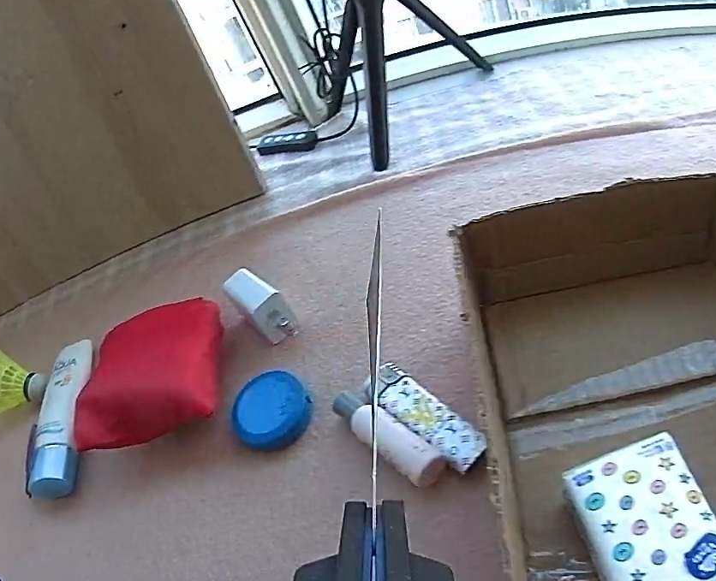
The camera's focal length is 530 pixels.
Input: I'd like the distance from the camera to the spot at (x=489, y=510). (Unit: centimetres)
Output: Its depth is about 23.0 cm.
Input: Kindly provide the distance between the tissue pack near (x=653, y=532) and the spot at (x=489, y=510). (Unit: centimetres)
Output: Roughly 8.5 cm.
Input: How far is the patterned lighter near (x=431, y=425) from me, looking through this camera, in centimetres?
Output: Close to 26.0 cm.
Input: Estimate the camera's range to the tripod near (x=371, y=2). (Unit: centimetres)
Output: Estimated at 40.6 cm.
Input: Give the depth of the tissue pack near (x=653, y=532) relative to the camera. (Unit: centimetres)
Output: 16.4 cm or so.
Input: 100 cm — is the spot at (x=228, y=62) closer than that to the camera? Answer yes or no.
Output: yes
